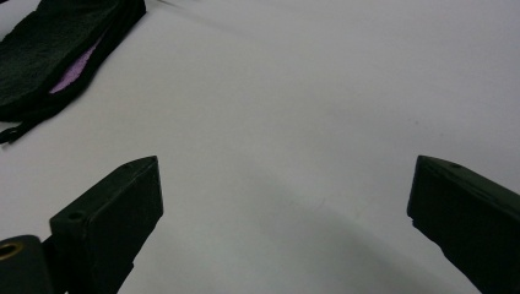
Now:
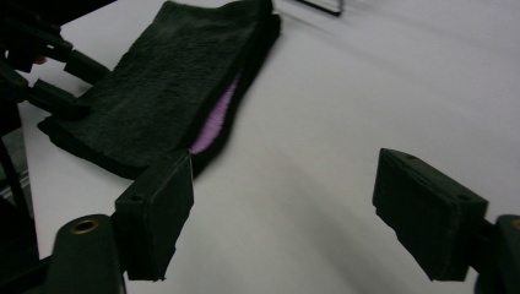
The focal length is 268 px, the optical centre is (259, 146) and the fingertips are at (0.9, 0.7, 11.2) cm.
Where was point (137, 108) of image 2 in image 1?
[10, 70]
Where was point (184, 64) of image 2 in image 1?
[56, 36]
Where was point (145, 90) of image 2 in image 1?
[19, 57]
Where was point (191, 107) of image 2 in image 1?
[54, 62]
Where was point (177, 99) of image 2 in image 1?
[44, 59]
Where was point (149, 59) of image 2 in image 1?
[27, 36]
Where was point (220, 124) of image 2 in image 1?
[79, 73]
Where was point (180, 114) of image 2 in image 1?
[44, 68]
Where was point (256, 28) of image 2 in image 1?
[117, 6]
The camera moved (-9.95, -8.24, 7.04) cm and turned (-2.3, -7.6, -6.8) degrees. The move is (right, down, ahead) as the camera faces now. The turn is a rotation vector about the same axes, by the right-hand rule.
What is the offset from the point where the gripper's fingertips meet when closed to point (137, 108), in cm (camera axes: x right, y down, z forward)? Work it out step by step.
Match in image 1: (10, 70)
Lens distortion: small
With the camera's turn undone = (10, 70) rotated by (2.3, 7.6, 6.8) degrees = (76, 42)
Shift in y = 42 - 108 = -66 px
Pixels from centre = 42 - 146 = -104 px
Depth = (focal length · move down - pixels from centre · move ahead) / shift = (268 · (-8.24) - (-104) · 7.04) / (-66) = (-2208.32 - (-732.16)) / (-66) = -1476.16 / (-66) = 22.4 cm
Right of the camera = (x - centre x) · depth / focal length = (137 - 259) · 22.4 / 268 = -10.2 cm
Down from the camera = (y - centre y) · depth / focal length = (108 - 146) · 22.4 / 268 = -3.2 cm
Offset = (right, down, depth) - fingertips = (-10.2, -3.2, 22.4) - (0.9, 0.7, 11.2) = (-11.1, -3.9, 11.2) cm
Would the fingertips close on that exact spot? no
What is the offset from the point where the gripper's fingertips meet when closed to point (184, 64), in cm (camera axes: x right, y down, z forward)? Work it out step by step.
Match in image 1: (56, 36)
Lens distortion: small
With the camera's turn undone = (56, 36) rotated by (2.3, 7.6, 6.8) degrees = (118, 13)
Shift in x = 118 - 184 = -66 px
Pixels from centre = 118 - 259 = -141 px
Depth = (focal length · move right - pixels from centre · move ahead) / shift = (268 · (-9.95) - (-141) · 7.04) / (-66) = (-2666.6 - (-992.64)) / (-66) = -1673.96 / (-66) = 25.4 cm
Right of the camera = (x - centre x) · depth / focal length = (184 - 259) · 25.4 / 268 = -7.1 cm
Down from the camera = (y - centre y) · depth / focal length = (64 - 146) · 25.4 / 268 = -7.8 cm
Offset = (right, down, depth) - fingertips = (-7.1, -7.8, 25.4) - (0.9, 0.7, 11.2) = (-8.0, -8.5, 14.2) cm
Would the fingertips close on that exact spot? no
